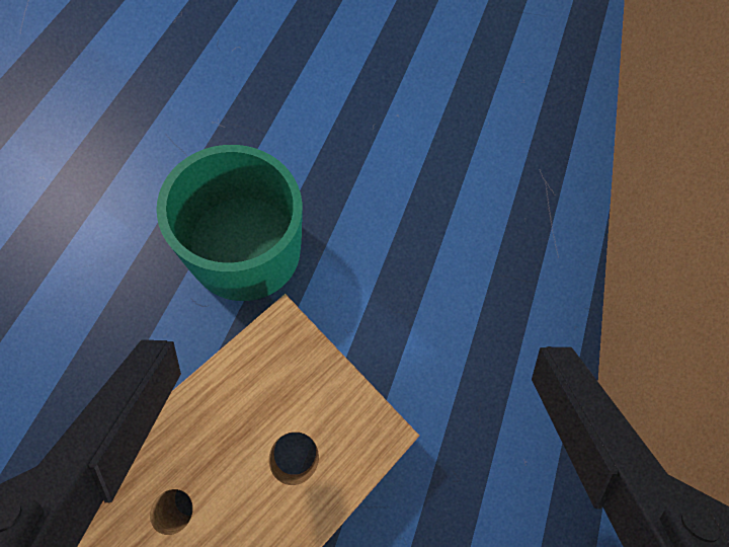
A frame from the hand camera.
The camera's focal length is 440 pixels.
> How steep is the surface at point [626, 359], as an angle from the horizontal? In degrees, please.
90
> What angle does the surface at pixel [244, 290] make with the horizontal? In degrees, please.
89
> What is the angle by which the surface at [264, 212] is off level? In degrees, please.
0
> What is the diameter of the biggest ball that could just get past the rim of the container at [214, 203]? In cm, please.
4.9
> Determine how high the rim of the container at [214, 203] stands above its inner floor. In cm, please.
3.9
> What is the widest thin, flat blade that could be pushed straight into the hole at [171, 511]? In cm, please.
1.4
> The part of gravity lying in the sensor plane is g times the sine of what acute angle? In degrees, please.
20
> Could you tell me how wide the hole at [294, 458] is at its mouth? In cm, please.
1.8
